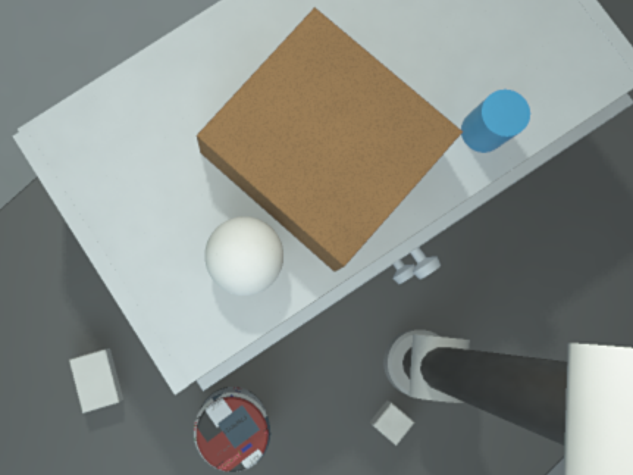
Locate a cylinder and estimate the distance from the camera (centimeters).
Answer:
(495, 121), 71.5 centimeters

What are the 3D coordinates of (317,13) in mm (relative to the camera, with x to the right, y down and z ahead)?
(1, -188, 703)

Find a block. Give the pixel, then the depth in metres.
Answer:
[96, 380], 0.917 metres

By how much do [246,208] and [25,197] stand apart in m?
0.350

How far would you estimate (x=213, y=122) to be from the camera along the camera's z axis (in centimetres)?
68.5

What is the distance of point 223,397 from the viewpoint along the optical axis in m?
0.864

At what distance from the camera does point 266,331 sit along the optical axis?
748mm

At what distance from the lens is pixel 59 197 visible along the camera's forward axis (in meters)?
0.742

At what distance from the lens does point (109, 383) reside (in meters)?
0.918

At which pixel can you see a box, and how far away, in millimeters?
(326, 138), 692 millimeters

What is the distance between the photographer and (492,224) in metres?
1.012

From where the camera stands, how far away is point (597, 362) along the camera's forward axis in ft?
1.199

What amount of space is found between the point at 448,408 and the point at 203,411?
0.951ft

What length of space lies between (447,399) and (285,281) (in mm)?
212

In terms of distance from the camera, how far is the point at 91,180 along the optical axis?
0.747 m

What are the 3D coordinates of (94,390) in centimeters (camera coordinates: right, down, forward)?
(-24.4, 16.9, 91.6)

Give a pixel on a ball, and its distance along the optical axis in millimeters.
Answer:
(244,256), 685 millimeters

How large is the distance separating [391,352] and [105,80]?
0.435 m
